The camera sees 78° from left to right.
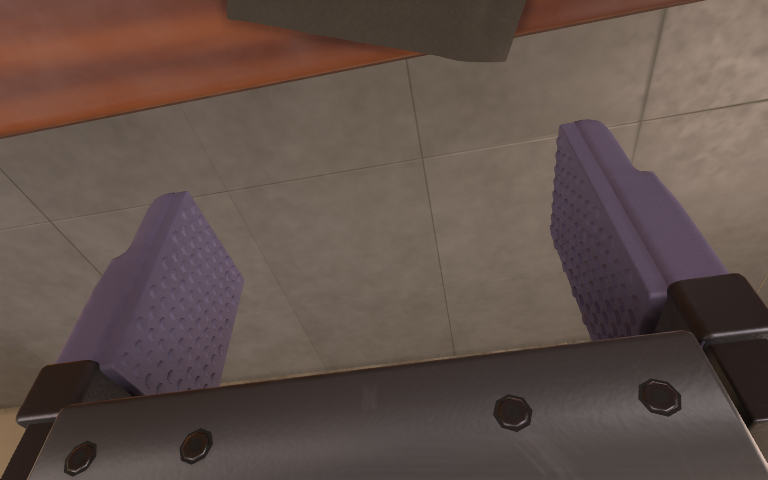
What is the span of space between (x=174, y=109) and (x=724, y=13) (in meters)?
1.36

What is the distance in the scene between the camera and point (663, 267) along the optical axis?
0.08 meters

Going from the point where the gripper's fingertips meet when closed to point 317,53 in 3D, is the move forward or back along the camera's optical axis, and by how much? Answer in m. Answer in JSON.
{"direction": "forward", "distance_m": 0.145}

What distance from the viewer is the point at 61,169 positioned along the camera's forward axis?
4.473 feet

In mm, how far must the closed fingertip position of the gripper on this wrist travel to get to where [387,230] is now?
1430

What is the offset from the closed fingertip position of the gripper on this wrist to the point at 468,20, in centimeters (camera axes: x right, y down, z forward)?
(4.8, -11.3, 12.7)

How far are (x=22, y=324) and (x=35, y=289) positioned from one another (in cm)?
27.6

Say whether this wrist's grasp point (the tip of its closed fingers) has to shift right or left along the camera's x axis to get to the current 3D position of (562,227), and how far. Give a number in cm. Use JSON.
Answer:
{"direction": "right", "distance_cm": 4.7}

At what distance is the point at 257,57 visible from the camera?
0.28 metres

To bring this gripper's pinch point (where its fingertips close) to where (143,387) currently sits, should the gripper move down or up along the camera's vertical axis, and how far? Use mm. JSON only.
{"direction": "down", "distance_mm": 37}

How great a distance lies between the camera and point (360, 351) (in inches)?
82.15

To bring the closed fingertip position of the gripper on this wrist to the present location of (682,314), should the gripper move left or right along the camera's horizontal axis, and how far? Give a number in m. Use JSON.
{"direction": "right", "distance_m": 0.047}

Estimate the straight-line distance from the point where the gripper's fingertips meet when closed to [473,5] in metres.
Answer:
0.18

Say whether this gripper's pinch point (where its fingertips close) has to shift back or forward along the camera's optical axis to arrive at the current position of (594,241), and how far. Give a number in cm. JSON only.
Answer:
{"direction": "back", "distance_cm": 3.2}

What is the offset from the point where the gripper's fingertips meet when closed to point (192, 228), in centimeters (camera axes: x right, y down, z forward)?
(-4.8, 0.5, -0.9)

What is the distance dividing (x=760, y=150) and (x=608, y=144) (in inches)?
64.93

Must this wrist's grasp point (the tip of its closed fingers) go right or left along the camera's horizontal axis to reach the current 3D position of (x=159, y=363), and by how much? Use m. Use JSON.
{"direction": "left", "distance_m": 0.047}

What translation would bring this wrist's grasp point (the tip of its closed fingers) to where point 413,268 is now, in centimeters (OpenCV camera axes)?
(10.8, 11.1, 156.8)

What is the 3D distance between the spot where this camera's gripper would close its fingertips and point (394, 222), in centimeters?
140.6

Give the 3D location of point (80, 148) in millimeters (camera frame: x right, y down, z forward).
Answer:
(-847, -255, 1314)
